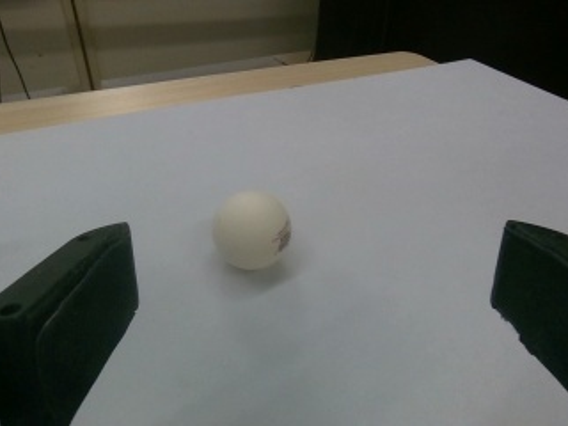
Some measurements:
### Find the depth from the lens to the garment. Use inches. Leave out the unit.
garment not found

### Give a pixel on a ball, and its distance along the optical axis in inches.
252,229, 7.0 inches

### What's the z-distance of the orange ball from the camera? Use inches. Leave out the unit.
no orange ball in this image

